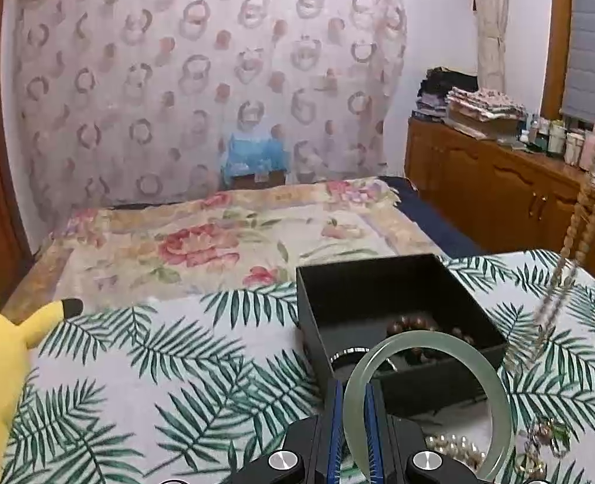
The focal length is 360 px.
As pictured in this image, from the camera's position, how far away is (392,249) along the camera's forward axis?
1033 mm

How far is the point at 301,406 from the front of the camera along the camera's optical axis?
9.48 inches

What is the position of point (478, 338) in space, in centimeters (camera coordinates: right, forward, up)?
(13.7, 24.2, -7.0)

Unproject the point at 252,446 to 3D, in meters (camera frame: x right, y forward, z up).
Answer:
(-0.034, 0.212, -0.133)

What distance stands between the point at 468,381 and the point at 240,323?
0.204m

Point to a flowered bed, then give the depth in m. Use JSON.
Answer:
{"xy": [238, 235], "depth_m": 1.144}

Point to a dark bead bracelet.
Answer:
(429, 325)

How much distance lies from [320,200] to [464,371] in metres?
1.203

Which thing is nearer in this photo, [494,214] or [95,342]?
[95,342]

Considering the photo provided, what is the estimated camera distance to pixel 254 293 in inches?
14.39

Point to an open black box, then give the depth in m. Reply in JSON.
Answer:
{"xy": [373, 262], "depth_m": 0.307}

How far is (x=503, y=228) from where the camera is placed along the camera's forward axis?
1479 millimetres

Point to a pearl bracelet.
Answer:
(455,447)

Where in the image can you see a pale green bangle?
[496, 400]

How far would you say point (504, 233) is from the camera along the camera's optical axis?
1.472m

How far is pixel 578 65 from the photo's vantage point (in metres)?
1.302

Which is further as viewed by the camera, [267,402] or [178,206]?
[178,206]

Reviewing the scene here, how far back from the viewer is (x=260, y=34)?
5.845 ft

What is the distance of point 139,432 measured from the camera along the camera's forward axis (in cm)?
21.9

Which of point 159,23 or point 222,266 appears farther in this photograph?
point 159,23

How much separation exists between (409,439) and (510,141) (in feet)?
5.946

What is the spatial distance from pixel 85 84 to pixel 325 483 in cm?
218.5

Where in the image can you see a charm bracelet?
(543, 442)
